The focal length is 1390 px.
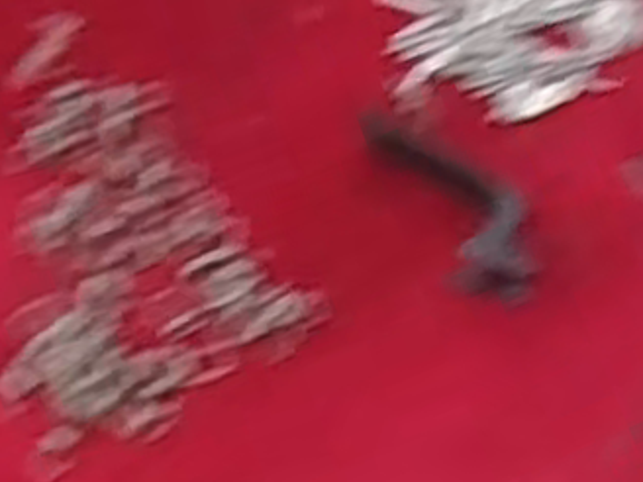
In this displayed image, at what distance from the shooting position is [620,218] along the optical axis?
1.540 feet

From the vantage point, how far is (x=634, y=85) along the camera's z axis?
510 mm

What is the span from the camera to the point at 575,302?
0.447 metres

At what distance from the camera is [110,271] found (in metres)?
0.464

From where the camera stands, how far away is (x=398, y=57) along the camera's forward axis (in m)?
0.524

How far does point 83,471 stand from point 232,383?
0.052 meters

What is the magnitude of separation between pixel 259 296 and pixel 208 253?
0.025 metres

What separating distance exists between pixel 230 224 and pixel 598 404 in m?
0.137

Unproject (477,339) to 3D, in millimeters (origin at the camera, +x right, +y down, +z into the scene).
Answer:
(50, 32, 443)

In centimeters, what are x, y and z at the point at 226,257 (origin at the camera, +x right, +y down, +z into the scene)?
(-3.1, 0.6, 46.8)

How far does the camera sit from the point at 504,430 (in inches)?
16.77

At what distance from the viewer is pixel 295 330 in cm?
45.2

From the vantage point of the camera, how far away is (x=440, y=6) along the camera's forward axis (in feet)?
1.754

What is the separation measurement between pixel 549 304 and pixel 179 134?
14.6 centimetres

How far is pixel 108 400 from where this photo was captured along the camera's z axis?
1.435 ft

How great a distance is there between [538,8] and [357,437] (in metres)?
0.194

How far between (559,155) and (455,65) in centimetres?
5.5

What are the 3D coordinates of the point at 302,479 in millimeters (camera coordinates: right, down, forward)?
(-6, 72, 422)
